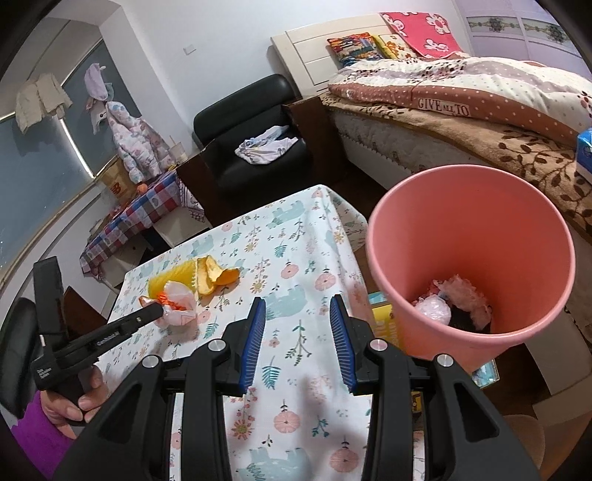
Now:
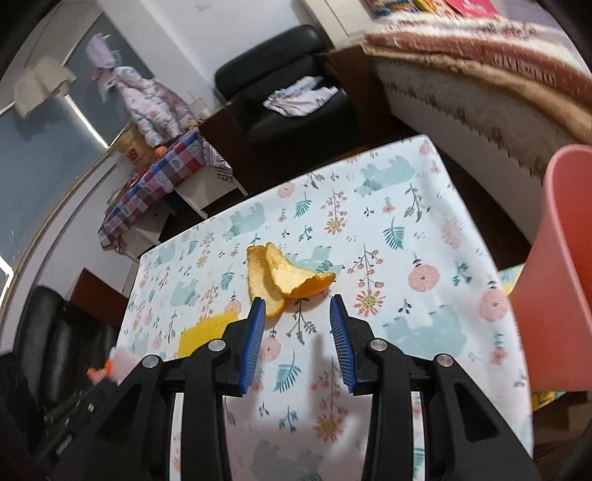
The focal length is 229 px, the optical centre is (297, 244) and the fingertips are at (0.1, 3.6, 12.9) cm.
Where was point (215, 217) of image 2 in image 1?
[182, 244]
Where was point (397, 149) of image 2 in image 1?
[298, 195]
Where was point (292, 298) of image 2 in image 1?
[217, 284]
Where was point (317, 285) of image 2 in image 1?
[230, 277]
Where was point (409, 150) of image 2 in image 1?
[305, 195]
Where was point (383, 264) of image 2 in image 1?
[270, 266]
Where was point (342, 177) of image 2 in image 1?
[260, 217]
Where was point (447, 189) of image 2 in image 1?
[319, 219]
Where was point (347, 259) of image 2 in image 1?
[252, 265]
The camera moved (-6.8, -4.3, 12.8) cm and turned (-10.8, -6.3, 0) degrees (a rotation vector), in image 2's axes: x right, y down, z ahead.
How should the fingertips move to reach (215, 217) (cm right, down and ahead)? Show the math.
Same point in image 1: (182, 244)
Lens distortion: too large to triangulate
Estimated depth ≈ 31.1 cm
Right of the camera ≈ -11.6 cm
Down from the camera ≈ -3.8 cm
Offset = (right, down, depth) - fingertips = (-11.6, -3.8, 31.1) - (0.1, 3.6, 12.9) = (-11.7, -7.4, 18.2) cm
Would closing now pinch that exact spot? no
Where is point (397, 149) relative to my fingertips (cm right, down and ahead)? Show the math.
Same point in image 1: (298, 195)
Lens distortion: too large to triangulate
Estimated depth ≈ 22.0 cm
Right of the camera ≈ 11.1 cm
Down from the camera ≈ -10.5 cm
Offset = (right, down, depth) - fingertips = (11.1, -10.5, 22.0) - (0.1, 3.6, 12.9) = (11.0, -14.1, 9.1) cm
Would closing now pinch that exact spot? no
